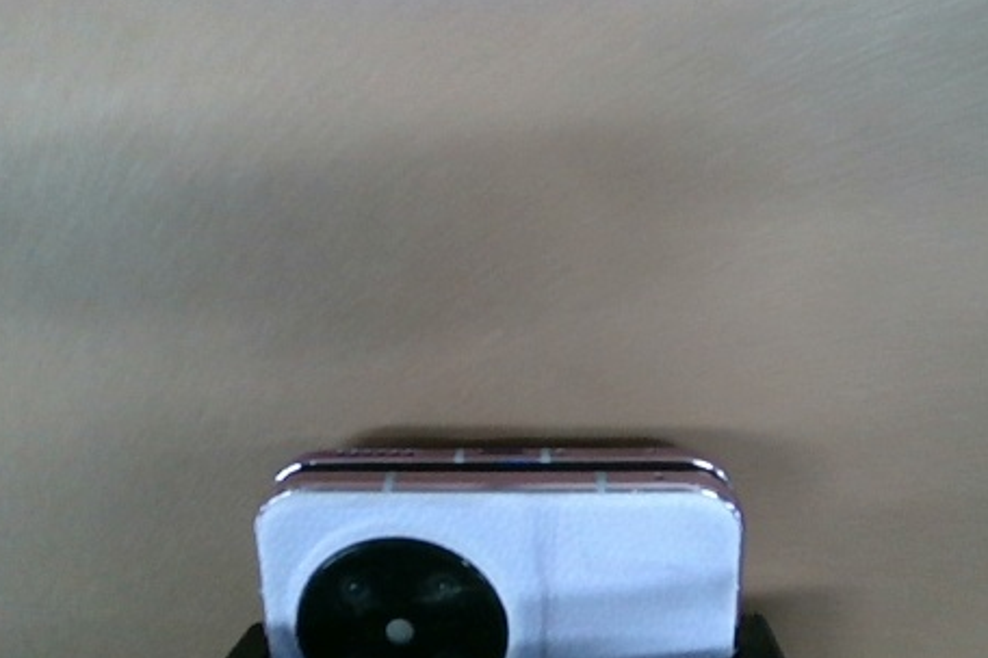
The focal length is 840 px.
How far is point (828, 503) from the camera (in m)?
0.147
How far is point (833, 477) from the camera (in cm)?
14.6
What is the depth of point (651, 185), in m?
0.135
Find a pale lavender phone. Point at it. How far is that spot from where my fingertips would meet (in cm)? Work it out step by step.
Where the fingertips would meet: pixel (509, 641), depth ≈ 16.4 cm
Pale lavender phone: pixel (505, 637), depth ≈ 13.1 cm
Ahead = object depth − fingertip depth = 13.1 − 16.4 = -3.3 cm
Right of the fingertips ≈ 0.2 cm
Down from the fingertips ≈ -1.3 cm
Total distance = √(ahead² + right² + down²) = √((-3.3)² + 0.2² + (-1.3)²) = 3.6 cm
